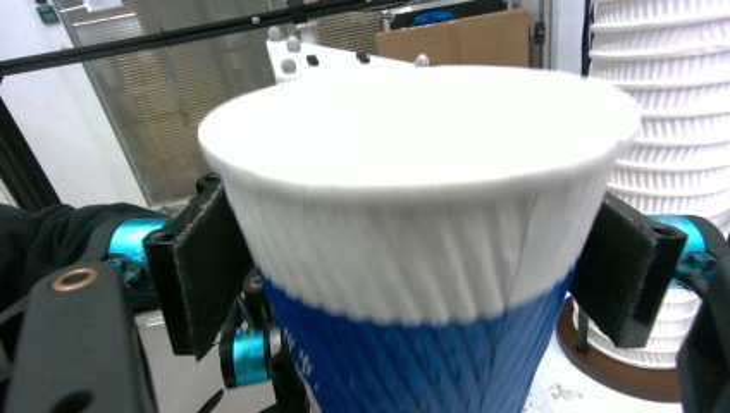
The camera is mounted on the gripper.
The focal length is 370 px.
(1) What's the camera depth reading for the cup at 414,250? Measure in metres.
Solution: 0.05
(2) Depth estimate for the point at 395,36, please. Measure in metres.
Solution: 1.74
(3) what is distance of the point at 42,123 to the camera
Measure in metres.
Solution: 1.52
(4) Please tell me the depth of the point at 31,360 as seen from the camera. Measure in metres.
Solution: 0.05
(5) How far into the scene is the point at 131,67, counting from the camera? Measure in metres.
Solution: 1.63
